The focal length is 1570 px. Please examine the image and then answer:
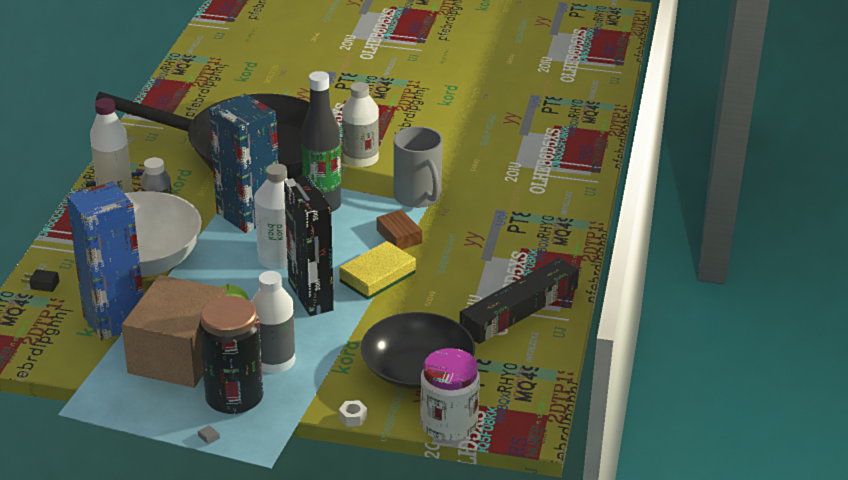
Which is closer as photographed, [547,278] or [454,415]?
[454,415]

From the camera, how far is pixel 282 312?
2.12m

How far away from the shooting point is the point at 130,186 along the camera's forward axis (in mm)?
2497

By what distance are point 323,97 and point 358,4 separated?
0.74m

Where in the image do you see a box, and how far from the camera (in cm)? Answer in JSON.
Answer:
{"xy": [519, 299], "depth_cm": 225.8}

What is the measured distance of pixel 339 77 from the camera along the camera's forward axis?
2848mm

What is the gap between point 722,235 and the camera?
3.58m

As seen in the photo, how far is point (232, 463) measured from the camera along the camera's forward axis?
3147 millimetres

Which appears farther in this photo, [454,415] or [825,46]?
[825,46]

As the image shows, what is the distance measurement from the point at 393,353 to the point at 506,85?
790 mm

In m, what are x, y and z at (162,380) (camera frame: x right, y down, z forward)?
(-0.357, 0.192, 2.151)

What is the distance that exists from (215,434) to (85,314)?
32.6 centimetres

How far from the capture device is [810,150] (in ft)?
13.60

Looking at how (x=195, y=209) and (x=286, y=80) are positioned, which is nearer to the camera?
(x=195, y=209)

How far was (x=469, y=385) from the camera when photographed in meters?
2.02

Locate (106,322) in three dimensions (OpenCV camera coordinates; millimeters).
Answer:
(-445, 116, 2209)

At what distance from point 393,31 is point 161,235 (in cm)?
77.7

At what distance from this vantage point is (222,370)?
204.9 cm
